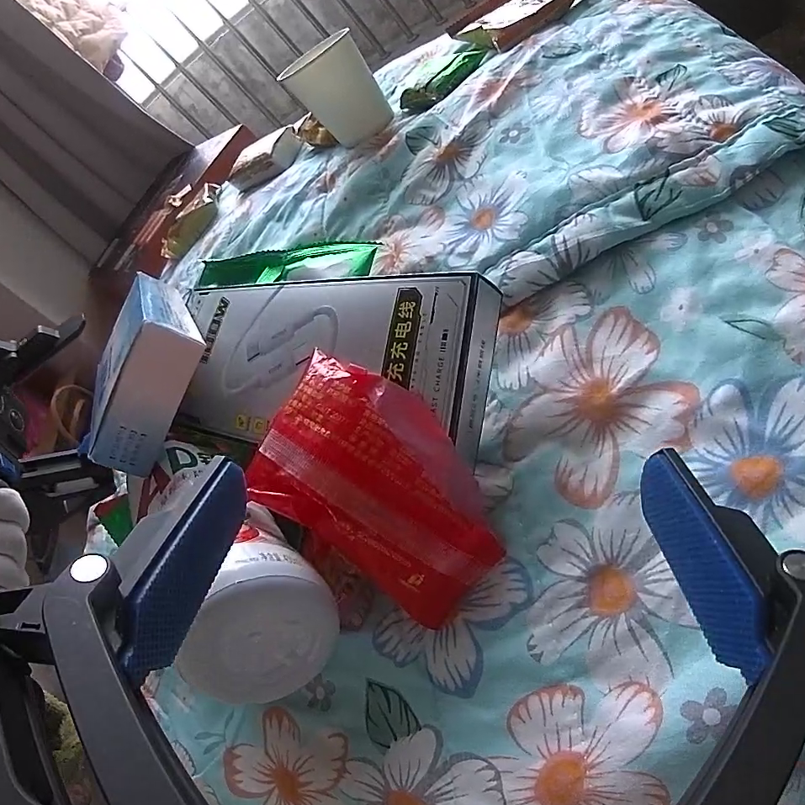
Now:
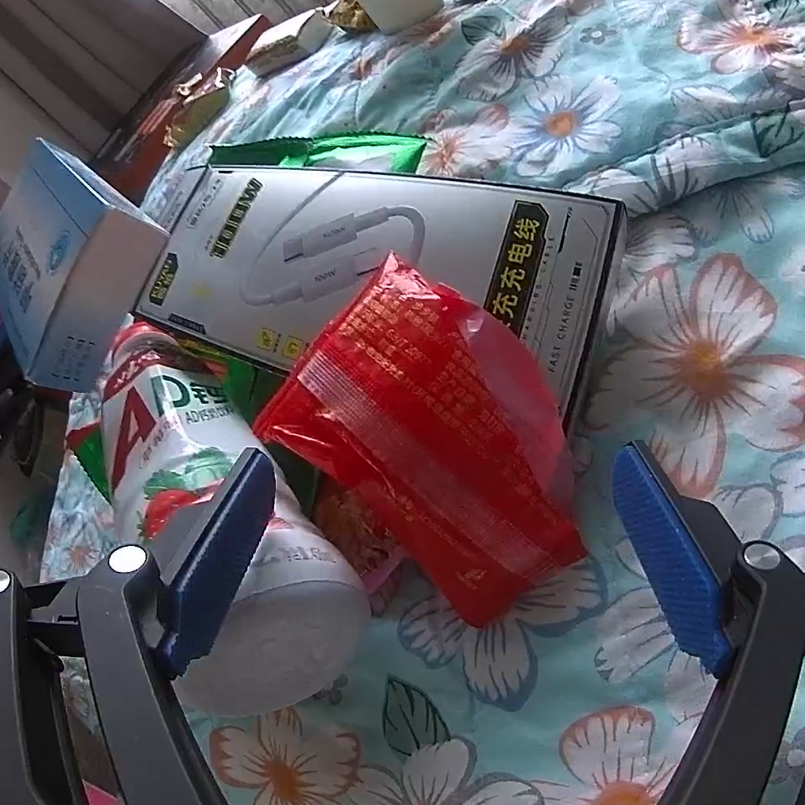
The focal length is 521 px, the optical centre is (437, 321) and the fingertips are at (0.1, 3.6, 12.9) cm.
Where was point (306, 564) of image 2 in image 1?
[278, 566]
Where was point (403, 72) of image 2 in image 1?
[359, 185]
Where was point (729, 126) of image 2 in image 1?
[616, 199]
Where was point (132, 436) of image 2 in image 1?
[151, 492]
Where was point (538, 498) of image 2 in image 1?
[449, 511]
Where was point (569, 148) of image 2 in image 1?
[488, 239]
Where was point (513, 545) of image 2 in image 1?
[436, 550]
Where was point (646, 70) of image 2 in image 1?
[550, 161]
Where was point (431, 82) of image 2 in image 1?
[383, 191]
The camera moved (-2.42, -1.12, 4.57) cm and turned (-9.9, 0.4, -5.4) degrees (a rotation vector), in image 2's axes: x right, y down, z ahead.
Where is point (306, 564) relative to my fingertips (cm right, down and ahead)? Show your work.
Same point in image 1: (278, 566)
Lens distortion: large, but it mostly cancels out here
Corrected for the turn = (278, 566) rotated by (9.9, -0.4, 5.4) degrees = (267, 449)
Disparity in y = 449 - 564 = -115 px
Pixels from centre = 449 - 321 = 128 px
Depth = (focal length * move down - pixels from centre * move ahead) / disparity = (521 * (-1.12) - 128 * 4.57) / (-115) = (-583.52 - 584.96) / (-115) = -1168.48 / (-115) = 10.2 cm
Right of the camera ≈ -2.9 cm
Down from the camera ≈ 5.3 cm
From the fingertips = (right, down, depth) - fingertips = (-2.9, 5.3, 10.2) - (0.1, 3.6, 12.9) = (-3.0, 1.7, -2.7) cm
Is that point where the fingertips would close? maybe
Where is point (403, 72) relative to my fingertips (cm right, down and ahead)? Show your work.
Same point in image 1: (359, 185)
Lens distortion: large, but it mostly cancels out here
Corrected for the turn = (359, 185) rotated by (9.9, -0.4, 5.4) degrees = (369, 76)
Disparity in x = 369 - 403 = -34 px
Pixels from centre = 369 - 437 = -68 px
Depth = (focal length * move right - pixels from centre * move ahead) / disparity = (521 * (-2.42) - (-68) * 4.57) / (-34) = (-1260.82 - (-310.76)) / (-34) = -950.06 / (-34) = 27.9 cm
Right of the camera ≈ -2.0 cm
Down from the camera ≈ -14.5 cm
From the fingertips = (right, down, depth) - fingertips = (-2.0, -14.5, 27.9) - (0.1, 3.6, 12.9) = (-2.1, -18.1, 15.0) cm
Is that point where the fingertips would close? no
